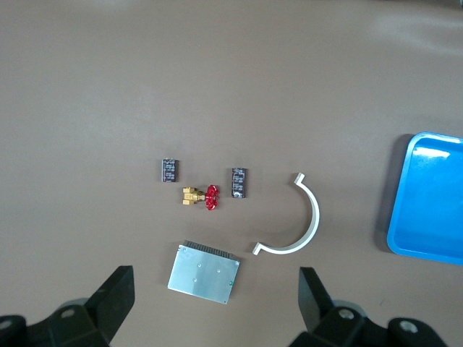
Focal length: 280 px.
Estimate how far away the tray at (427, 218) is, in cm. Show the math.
True size ~ 26.2 cm
Edge pixels: (423, 258), (444, 135)
Size in the image = sqrt((444 - 423)**2 + (258 - 135)**2) = 125 px
Depth = focal length * true size / size in the image = 280 * 26.2 / 125 = 58.7 cm
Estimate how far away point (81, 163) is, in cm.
59.5
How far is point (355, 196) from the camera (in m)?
0.610
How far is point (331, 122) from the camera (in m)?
0.596
